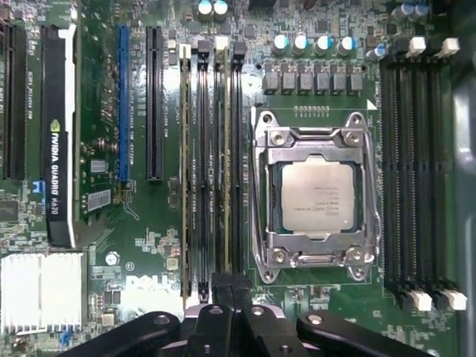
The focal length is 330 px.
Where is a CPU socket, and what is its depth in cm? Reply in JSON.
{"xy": [316, 195], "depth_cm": 19.3}
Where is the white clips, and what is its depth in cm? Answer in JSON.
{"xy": [221, 42], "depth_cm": 18.1}
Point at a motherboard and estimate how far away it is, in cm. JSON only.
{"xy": [153, 266], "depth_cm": 19.5}
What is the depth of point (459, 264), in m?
0.199
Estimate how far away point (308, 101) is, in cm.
20.2
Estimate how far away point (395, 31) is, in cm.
20.5
